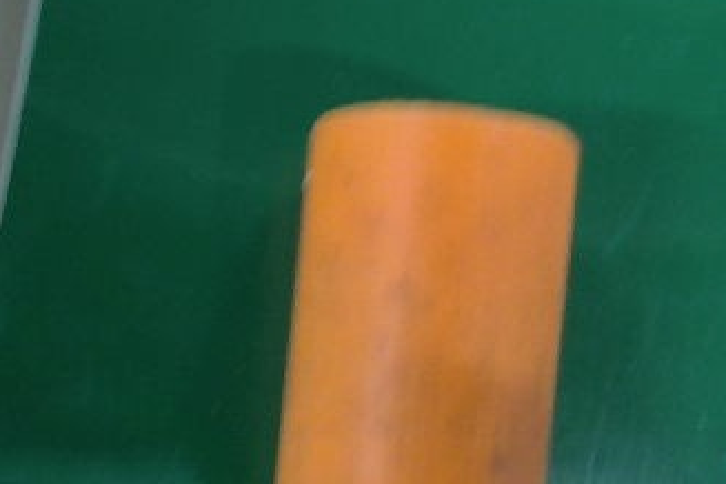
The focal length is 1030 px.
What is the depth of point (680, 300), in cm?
19.9
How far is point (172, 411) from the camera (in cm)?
19.4
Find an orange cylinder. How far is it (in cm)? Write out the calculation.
Position in the image: (438, 216)
Edge pixels: (291, 344), (556, 371)
Size in pixels = sqrt((556 - 291)**2 + (371 - 344)**2) = 266 px
Real size ~ 4.6 cm
Distance from the camera = focal length * real size / size in pixels = 1030 * 4.6 / 266 = 17.8 cm
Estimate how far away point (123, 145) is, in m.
0.192
